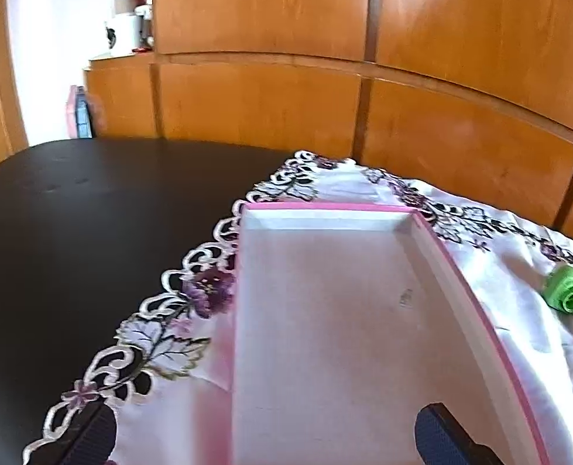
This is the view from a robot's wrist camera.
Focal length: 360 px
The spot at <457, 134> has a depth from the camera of 20.1 in.
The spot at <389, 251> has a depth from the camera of 14.0 in.
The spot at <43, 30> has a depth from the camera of 44.9 in.
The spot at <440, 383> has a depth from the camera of 8.8 in.
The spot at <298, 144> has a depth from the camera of 24.2 in.
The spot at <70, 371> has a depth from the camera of 8.5 in.
